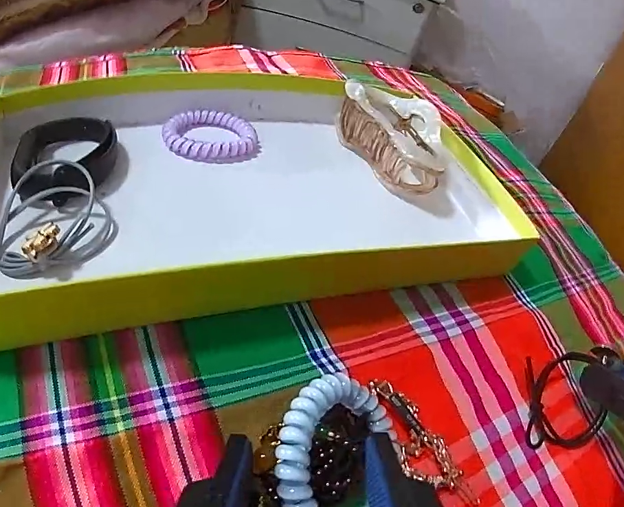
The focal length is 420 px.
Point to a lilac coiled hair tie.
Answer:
(210,133)

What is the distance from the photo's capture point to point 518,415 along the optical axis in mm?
168

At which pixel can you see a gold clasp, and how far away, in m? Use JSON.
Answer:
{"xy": [52, 236], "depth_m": 0.141}

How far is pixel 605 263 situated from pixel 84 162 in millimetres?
373

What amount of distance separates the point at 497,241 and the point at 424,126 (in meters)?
0.100

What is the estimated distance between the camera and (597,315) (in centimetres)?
24.3

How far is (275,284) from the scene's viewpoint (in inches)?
6.04

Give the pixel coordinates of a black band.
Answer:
(66, 154)

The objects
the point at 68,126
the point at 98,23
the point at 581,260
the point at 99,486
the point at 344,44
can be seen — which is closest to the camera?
the point at 99,486

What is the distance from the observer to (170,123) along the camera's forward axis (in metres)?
0.226

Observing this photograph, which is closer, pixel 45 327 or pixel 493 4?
pixel 45 327

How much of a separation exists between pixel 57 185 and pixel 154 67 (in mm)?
167

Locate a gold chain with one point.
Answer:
[423, 449]

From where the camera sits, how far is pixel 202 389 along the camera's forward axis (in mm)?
136

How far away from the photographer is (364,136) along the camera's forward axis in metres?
0.254

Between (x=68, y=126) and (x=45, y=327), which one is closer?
(x=45, y=327)

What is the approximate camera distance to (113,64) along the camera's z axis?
281 millimetres

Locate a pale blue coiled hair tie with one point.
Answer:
(301, 472)

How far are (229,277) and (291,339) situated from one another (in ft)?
0.125

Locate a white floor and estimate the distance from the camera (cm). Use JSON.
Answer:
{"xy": [209, 218], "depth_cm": 19.0}

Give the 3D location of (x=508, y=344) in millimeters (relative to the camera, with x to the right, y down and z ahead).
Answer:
(100, 43, 195)

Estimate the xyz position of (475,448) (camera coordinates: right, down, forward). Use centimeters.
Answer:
(6.8, 7.7, 15.0)

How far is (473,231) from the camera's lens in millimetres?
252
